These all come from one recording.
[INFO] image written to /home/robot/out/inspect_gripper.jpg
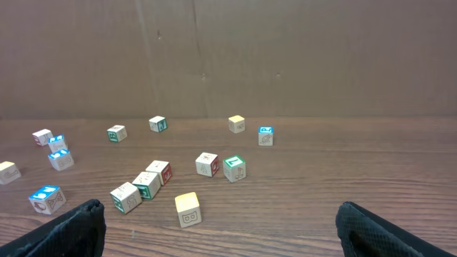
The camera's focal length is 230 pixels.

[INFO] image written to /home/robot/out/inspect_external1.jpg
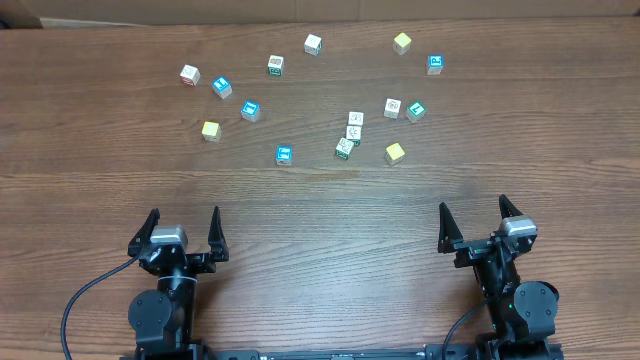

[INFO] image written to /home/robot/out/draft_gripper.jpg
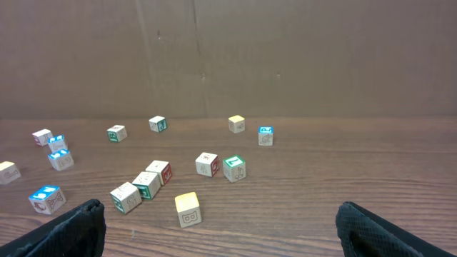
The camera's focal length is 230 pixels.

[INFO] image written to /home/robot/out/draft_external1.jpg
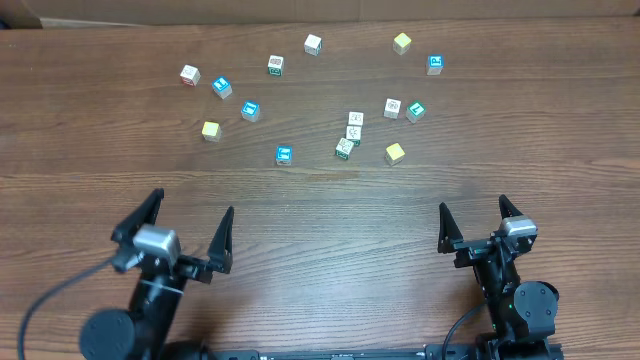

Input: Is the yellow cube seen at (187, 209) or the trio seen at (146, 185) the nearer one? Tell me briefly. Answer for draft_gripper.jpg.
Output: The yellow cube is the nearer one.
